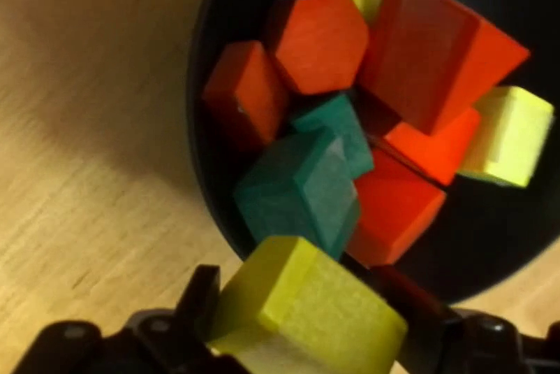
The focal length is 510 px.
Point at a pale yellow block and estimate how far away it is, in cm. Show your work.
Position in the image: (509, 138)
Opposite edges: (495, 181), (520, 88)
Span in the image = √((520 - 495)² + (181 - 88)²) = 96 px
True span ≈ 3.6 cm
Distance = focal length × true span / span in the image = 510 × 3.6 / 96 = 19.1 cm
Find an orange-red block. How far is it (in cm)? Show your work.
Position in the image: (320, 45)
Opposite edges: (267, 51), (369, 37)
Span in the image = √((369 - 267)² + (51 - 37)²) = 103 px
True span ≈ 3.9 cm
Distance = focal length × true span / span in the image = 510 × 3.9 / 103 = 19.3 cm
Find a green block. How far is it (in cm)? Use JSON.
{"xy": [292, 187], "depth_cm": 17.0}
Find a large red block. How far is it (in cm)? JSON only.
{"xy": [411, 61], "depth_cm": 18.1}
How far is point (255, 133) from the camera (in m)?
0.197
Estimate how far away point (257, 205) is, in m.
0.182
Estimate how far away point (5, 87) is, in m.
0.210
